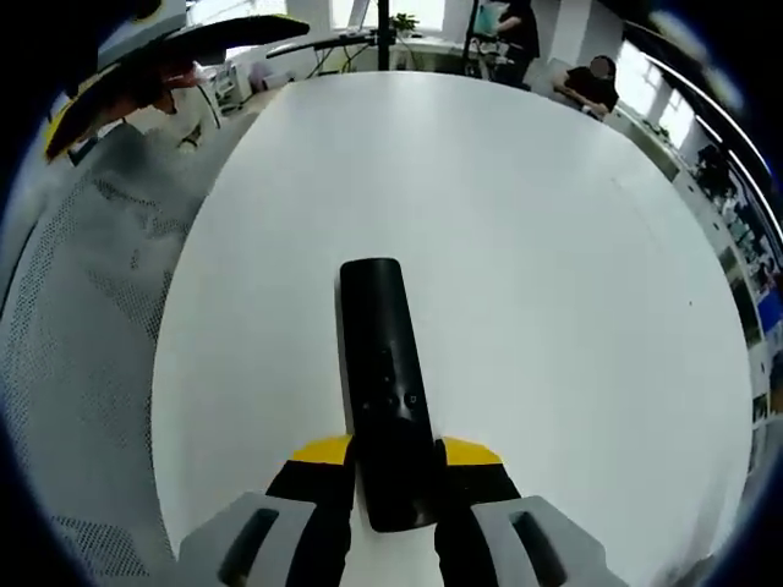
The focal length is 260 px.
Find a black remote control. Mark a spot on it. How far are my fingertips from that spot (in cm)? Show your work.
Where the fingertips would meet: at (414, 416), depth: about 12.8 cm
Black remote control: at (395, 445), depth: about 10.5 cm
Forward = object depth - fingertip depth = 10.5 - 12.8 = -2.3 cm
Right of the fingertips: about -1.0 cm
Down from the fingertips: about 0.5 cm
Distance = sqrt(forward^2 + right^2 + down^2) = sqrt((-2.3)^2 + (-1.0)^2 + 0.5^2) = 2.6 cm
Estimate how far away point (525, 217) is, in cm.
20.0
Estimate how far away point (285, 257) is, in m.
0.17
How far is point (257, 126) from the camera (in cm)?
28.6
